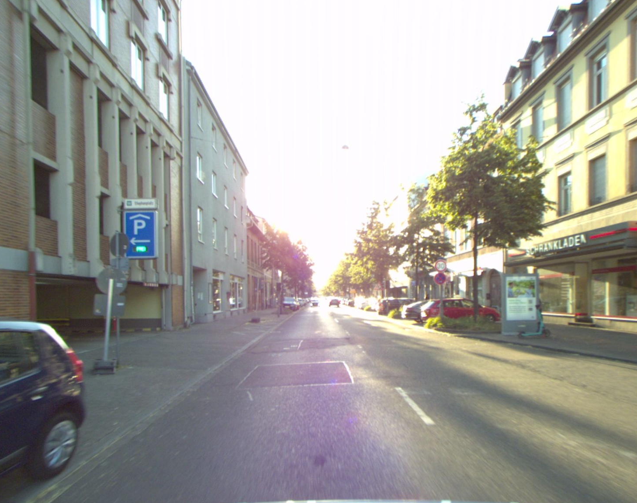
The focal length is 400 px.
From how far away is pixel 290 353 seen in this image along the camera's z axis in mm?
12207

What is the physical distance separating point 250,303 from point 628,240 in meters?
31.1

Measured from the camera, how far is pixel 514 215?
18034mm

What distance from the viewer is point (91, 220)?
462 inches

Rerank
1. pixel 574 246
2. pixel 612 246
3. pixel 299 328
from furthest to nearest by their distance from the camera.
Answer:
pixel 299 328, pixel 574 246, pixel 612 246

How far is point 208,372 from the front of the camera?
921 cm

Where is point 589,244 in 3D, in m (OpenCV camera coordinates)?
(10.88, -0.22, 16.34)

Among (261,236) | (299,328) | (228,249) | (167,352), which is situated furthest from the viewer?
(261,236)

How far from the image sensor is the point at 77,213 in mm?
11409

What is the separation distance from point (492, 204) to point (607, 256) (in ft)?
16.6

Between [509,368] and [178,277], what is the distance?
47.1 ft

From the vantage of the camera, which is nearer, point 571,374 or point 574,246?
point 571,374

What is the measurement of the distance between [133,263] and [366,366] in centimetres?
847

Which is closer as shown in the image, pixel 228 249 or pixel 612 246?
pixel 612 246

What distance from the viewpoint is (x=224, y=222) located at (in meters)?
28.3

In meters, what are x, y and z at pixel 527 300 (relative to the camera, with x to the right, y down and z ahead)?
(8.17, 1.97, 15.58)

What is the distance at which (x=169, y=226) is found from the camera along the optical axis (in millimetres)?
18305

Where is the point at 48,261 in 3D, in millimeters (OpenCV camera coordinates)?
(-6779, 280, 9911)

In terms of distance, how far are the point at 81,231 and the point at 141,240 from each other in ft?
6.01

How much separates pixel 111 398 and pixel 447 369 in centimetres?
698

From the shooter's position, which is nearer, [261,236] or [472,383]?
[472,383]

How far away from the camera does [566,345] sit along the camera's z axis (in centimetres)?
1277

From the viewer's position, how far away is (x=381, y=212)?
1744 inches
